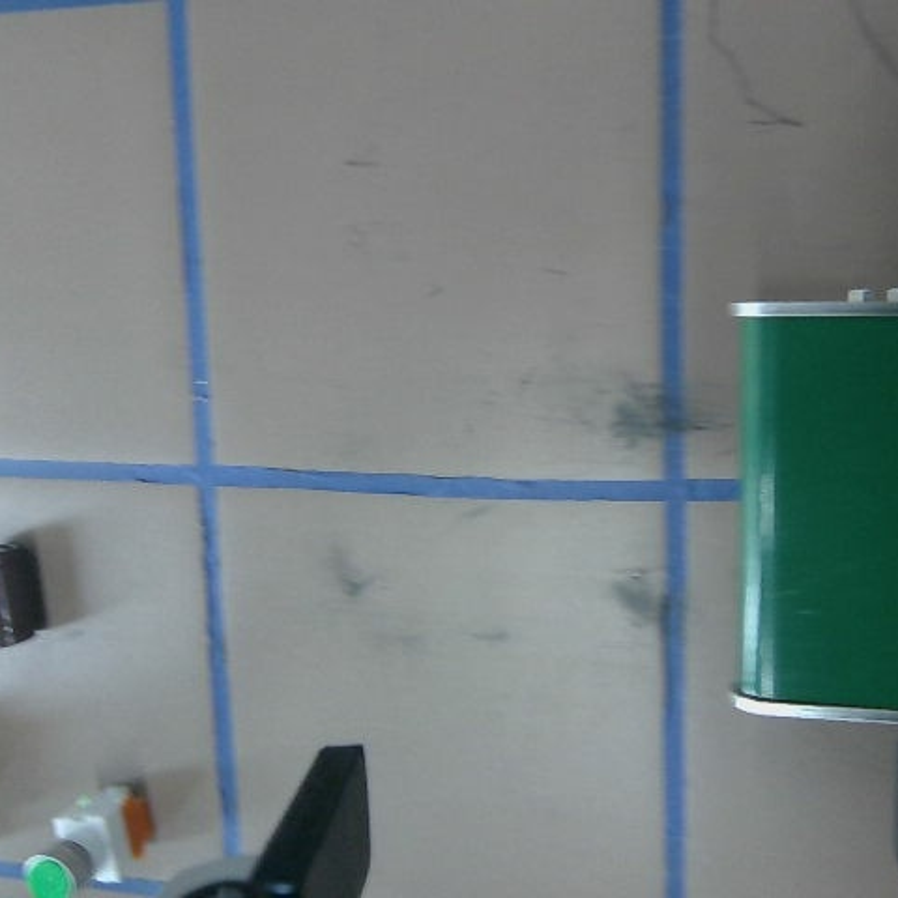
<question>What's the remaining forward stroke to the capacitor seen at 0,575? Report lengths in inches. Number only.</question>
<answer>11.9</answer>
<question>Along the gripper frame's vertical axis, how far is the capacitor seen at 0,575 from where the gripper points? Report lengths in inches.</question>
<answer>down by 1.6</answer>
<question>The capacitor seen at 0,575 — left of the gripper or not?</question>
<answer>yes</answer>
